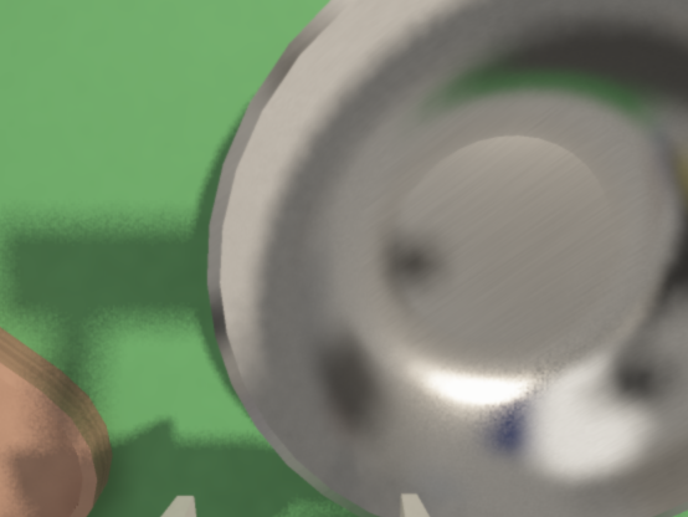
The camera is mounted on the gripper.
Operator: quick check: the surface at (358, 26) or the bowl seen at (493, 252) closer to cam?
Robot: That's the surface at (358, 26).
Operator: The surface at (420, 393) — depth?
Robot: 16.6 cm from the camera.
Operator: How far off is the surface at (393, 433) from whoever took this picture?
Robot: Roughly 15.9 cm.
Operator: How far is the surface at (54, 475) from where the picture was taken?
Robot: 18.5 cm or so.
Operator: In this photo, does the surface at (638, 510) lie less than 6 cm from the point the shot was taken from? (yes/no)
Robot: no
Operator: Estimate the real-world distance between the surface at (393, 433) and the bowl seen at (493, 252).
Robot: Just about 6.4 cm.
